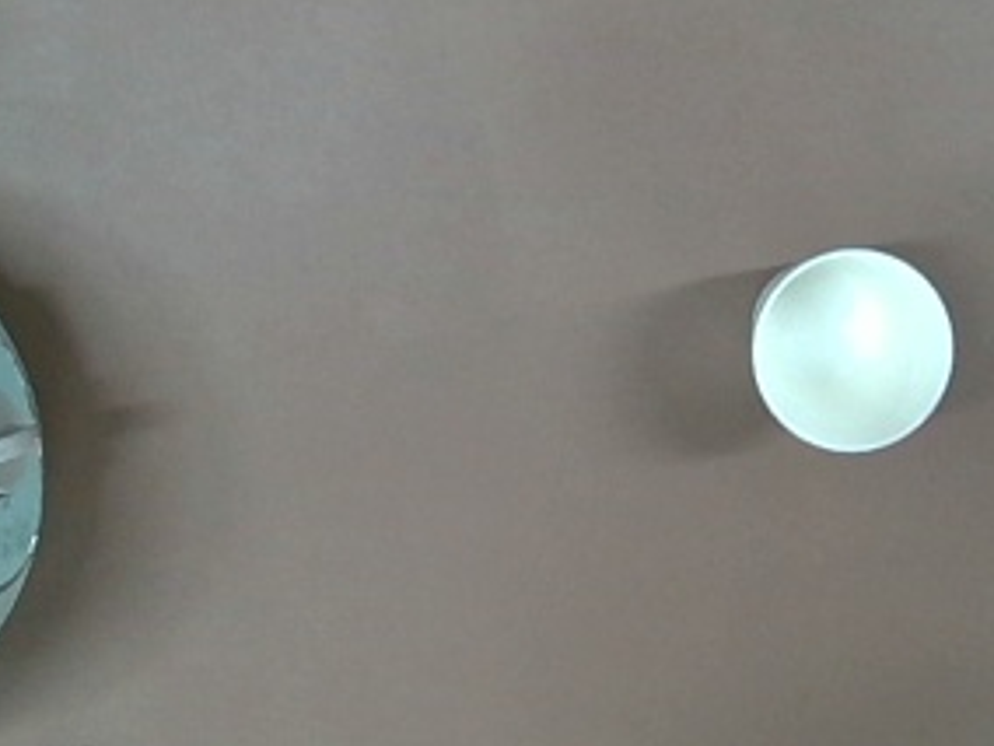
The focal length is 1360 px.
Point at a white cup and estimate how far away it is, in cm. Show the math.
Position in the image: (848, 327)
Edge pixels: (854, 250), (854, 450)
Size in the image = 450 − 250 = 200 px
Real size ≈ 7.8 cm
Depth = focal length × real size / size in the image = 1360 × 7.8 / 200 = 53.0 cm
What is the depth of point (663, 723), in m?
0.622
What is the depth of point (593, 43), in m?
0.585
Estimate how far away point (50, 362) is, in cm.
60.3
